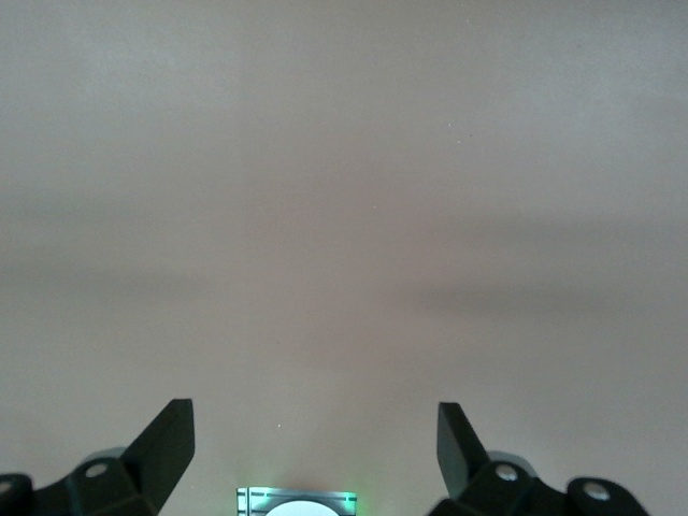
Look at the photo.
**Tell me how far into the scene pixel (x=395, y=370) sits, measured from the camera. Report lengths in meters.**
It's roughly 0.60 meters from the lens.

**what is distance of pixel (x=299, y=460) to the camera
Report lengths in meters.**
Close to 0.66 meters.

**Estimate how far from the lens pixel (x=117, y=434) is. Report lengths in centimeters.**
64 centimeters from the camera.

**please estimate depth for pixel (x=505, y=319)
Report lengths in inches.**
Somewhere near 23 inches.

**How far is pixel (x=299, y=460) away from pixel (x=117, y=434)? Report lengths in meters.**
It's about 0.29 meters.

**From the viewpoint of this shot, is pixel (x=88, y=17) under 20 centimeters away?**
no

